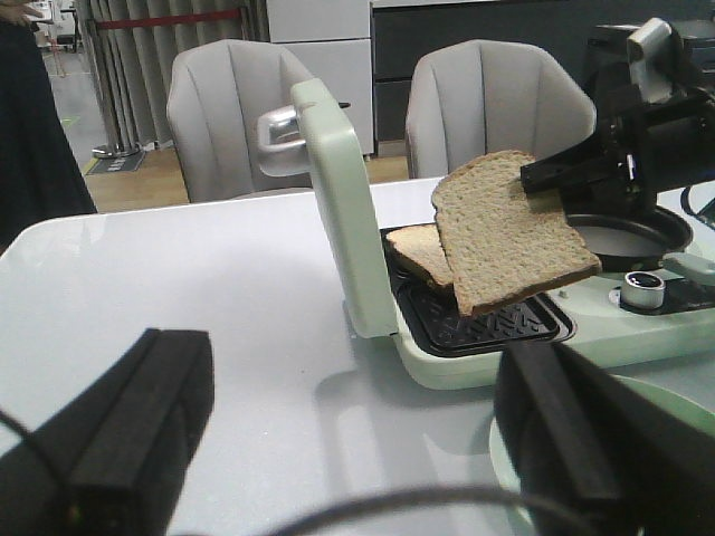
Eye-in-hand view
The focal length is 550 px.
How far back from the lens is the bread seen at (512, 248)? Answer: The z-distance from the camera to the bread seen at (512, 248) is 17.0 in.
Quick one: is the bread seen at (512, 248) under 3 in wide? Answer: No
